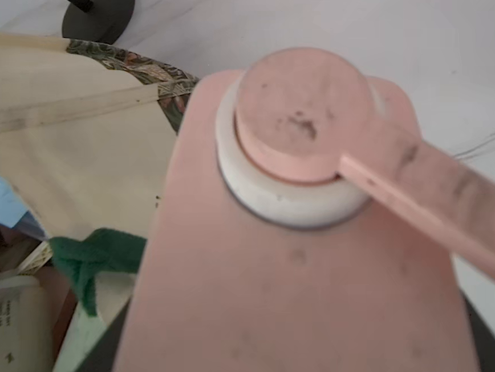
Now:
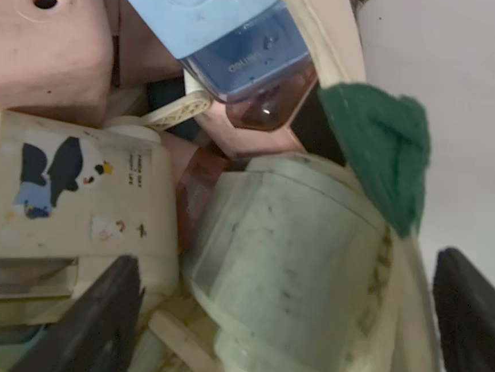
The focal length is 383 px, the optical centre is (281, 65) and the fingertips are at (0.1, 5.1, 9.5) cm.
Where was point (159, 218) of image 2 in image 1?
[27, 343]
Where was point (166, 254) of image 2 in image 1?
[33, 368]
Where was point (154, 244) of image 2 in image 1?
[21, 364]
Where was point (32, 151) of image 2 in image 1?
out of view
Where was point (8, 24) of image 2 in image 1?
out of view
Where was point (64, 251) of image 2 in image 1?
out of view
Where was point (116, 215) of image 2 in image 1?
out of view
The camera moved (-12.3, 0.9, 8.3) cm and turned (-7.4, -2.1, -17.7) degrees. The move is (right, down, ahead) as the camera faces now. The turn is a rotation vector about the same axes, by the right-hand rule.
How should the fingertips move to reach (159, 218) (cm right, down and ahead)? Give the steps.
Match in image 1: (27, 343)
Lens distortion: small
Corrected for the turn = (27, 343) rotated by (7.4, 2.1, 17.7) degrees = (4, 191)
Shift in x = 4 - 159 = -155 px
Pixels from centre = 4 - 281 = -277 px
Depth = (focal length × move right - pixels from centre × move ahead) / shift = (383 × (-12.3) - (-277) × 8.3) / (-155) = (-4710.9 - (-2299.1)) / (-155) = -2411.8 / (-155) = 15.6 cm
Right of the camera ≈ -4.9 cm
Down from the camera ≈ 5.8 cm
Offset = (right, down, depth) - fingertips = (-4.9, 5.8, 15.6) - (0.1, 5.1, 9.5) = (-5.0, 0.7, 6.1) cm
Is that point where the fingertips would close? no
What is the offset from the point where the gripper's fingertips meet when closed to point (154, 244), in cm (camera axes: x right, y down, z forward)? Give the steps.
Match in image 1: (21, 364)
Lens distortion: small
Corrected for the turn = (21, 364) rotated by (7.4, 2.1, 17.7) degrees = (-5, 207)
Shift in x = -5 - 154 = -159 px
Pixels from centre = -5 - 281 = -286 px
Depth = (focal length × move right - pixels from centre × move ahead) / shift = (383 × (-12.3) - (-286) × 8.3) / (-159) = (-4710.9 - (-2373.8)) / (-159) = -2337.1 / (-159) = 14.7 cm
Right of the camera ≈ -4.9 cm
Down from the camera ≈ 6.4 cm
Offset = (right, down, depth) - fingertips = (-4.9, 6.4, 14.7) - (0.1, 5.1, 9.5) = (-5.0, 1.3, 5.2) cm
Is that point where the fingertips would close? no
